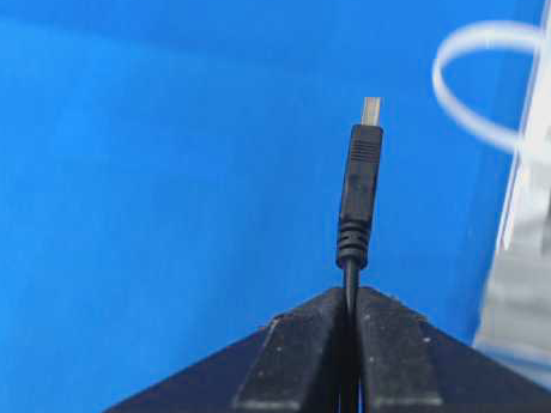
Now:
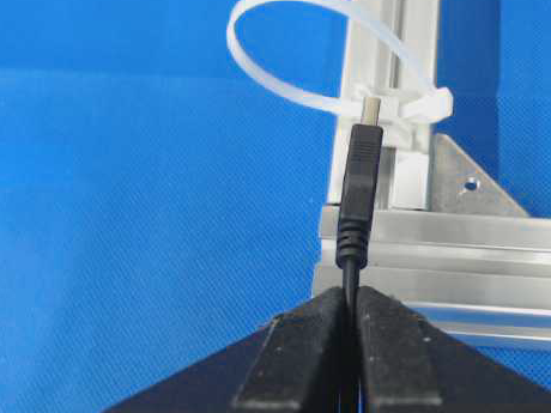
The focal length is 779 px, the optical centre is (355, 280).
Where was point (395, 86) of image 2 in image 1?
out of view
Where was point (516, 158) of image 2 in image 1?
out of view
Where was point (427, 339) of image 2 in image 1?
on the gripper
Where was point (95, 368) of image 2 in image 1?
hidden
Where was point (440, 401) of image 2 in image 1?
on the gripper
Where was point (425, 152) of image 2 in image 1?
out of view
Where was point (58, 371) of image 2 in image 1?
hidden
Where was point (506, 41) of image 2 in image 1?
out of view
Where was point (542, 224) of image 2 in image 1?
out of view
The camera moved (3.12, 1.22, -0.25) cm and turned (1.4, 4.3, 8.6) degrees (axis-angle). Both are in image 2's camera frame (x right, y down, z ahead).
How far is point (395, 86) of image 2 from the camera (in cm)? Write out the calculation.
Match in image 1: out of view, so can't triangulate
Depth ≈ 24.3 cm
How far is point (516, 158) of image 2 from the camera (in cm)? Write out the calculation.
Match in image 1: out of view, so can't triangulate
Depth ≈ 25.9 cm
